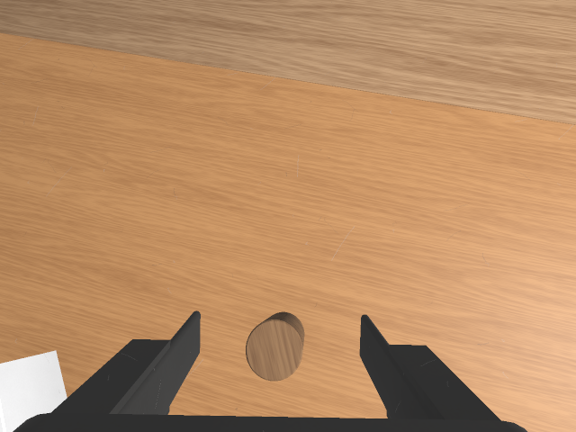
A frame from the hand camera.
Which one is deeper in the image, the surface at 115,211 or the cylinder at 275,346?
Answer: the surface at 115,211
Which one is deeper in the image, the surface at 86,107 or the surface at 330,58?
Answer: the surface at 330,58
Given 50 centimetres, is the surface at 401,247 nearer the camera than that? Yes or no?
Answer: yes
